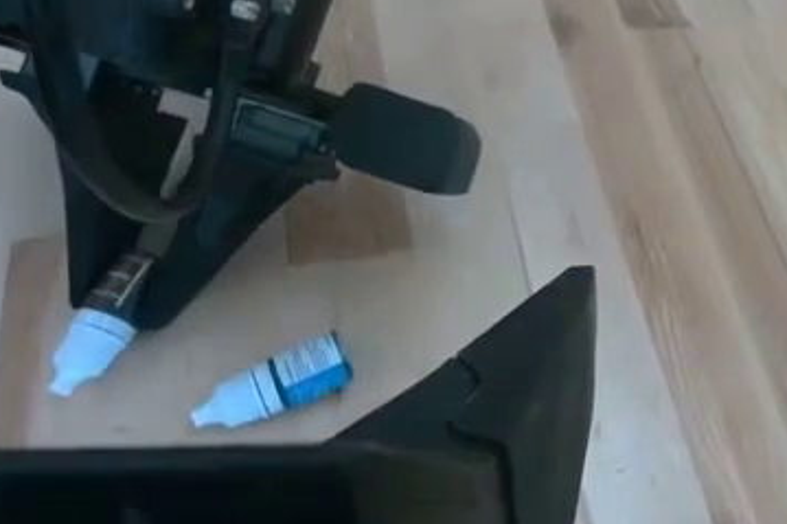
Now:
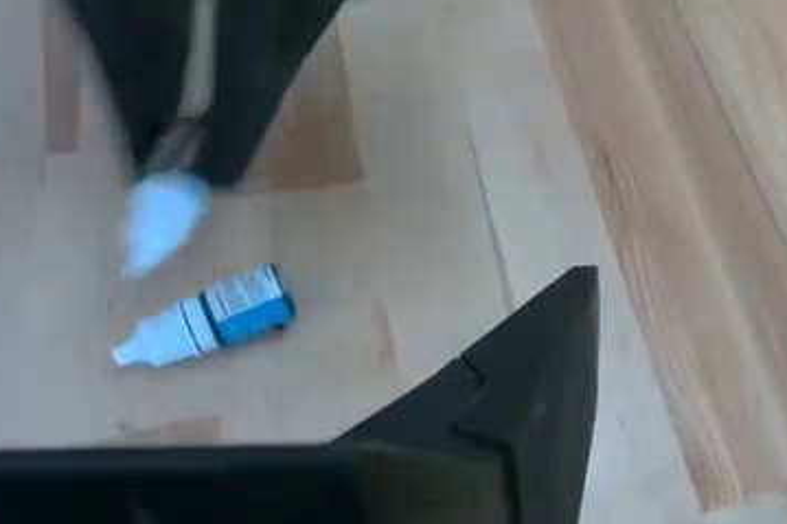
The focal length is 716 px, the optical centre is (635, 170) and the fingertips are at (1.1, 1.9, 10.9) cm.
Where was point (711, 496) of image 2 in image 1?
out of view
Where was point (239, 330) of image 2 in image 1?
[303, 394]
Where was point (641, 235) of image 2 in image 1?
[669, 300]
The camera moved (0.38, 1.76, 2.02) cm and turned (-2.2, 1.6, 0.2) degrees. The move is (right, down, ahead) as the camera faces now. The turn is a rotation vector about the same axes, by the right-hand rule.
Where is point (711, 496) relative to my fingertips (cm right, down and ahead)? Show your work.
Match in image 1: out of view, so can't triangulate
Depth ≈ 24.5 cm
Right of the camera = (x − centre x) × depth / focal length = (711 − 635) × 24.5 / 716 = 2.6 cm
Down from the camera = (y − centre y) × depth / focal length = (496 − 170) × 24.5 / 716 = 11.2 cm
From the fingertips = (right, down, depth) − fingertips = (2.6, 11.2, 24.5) − (1.1, 1.9, 10.9) = (1.5, 9.3, 13.6) cm
Between the fingers? no
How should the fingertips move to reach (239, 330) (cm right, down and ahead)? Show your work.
Match in image 1: (303, 394)
Lens distortion: small
Without the rotation = (303, 394) rotated by (2.2, -1.6, -0.2) degrees = (283, 368)
Disparity in x = 283 − 239 = 44 px
Pixels from centre = 283 − 635 = -352 px
Depth = (focal length × move right − pixels from centre × move ahead) / disparity = (716 × 0.38 − (-352) × 2.02) / 44 = (272.08 − (-711.04)) / 44 = 983.12 / 44 = 22.3 cm
Right of the camera ≈ -12.5 cm
Down from the camera ≈ 5.0 cm
From the fingertips = (right, down, depth) − fingertips = (-12.5, 5.0, 22.3) − (1.1, 1.9, 10.9) = (-13.6, 3.1, 11.4) cm
Between the fingers? no
